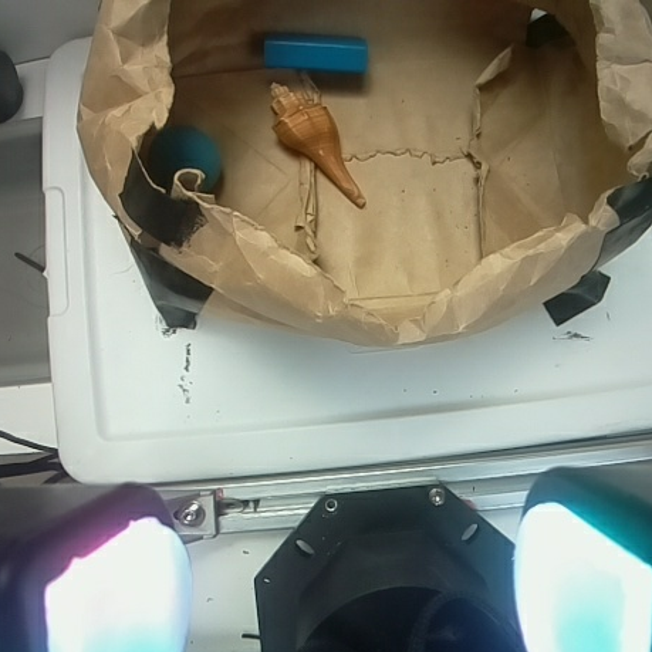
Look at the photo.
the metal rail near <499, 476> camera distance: 27.9 cm
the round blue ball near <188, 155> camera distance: 27.2 cm
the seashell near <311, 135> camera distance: 26.8 cm
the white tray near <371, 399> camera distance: 28.3 cm
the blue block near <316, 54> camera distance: 26.9 cm
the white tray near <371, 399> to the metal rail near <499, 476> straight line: 8.9 cm
